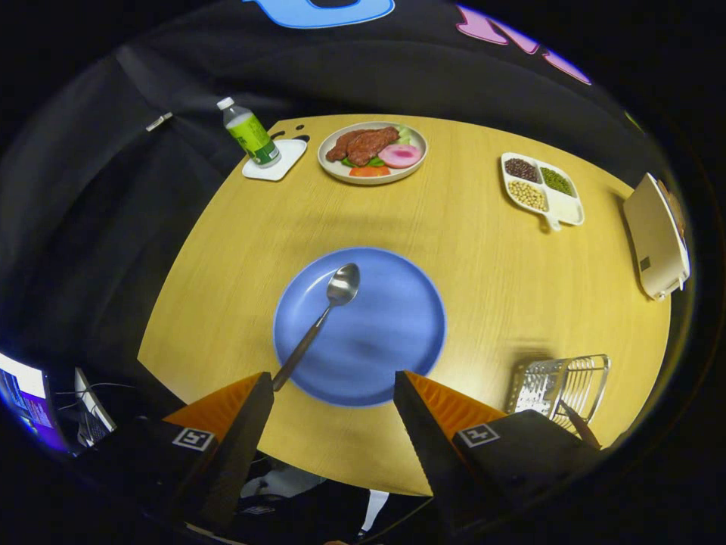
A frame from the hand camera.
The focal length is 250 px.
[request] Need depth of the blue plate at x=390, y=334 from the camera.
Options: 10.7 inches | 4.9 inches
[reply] 10.7 inches
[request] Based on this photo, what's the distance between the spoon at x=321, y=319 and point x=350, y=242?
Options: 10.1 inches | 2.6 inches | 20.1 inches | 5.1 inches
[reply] 5.1 inches
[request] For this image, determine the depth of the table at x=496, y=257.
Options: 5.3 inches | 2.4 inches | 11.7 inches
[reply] 11.7 inches
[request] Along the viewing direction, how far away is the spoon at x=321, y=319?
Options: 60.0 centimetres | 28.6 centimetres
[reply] 28.6 centimetres
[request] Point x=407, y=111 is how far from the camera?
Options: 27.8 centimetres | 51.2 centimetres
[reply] 51.2 centimetres
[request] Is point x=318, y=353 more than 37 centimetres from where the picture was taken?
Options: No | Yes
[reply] No
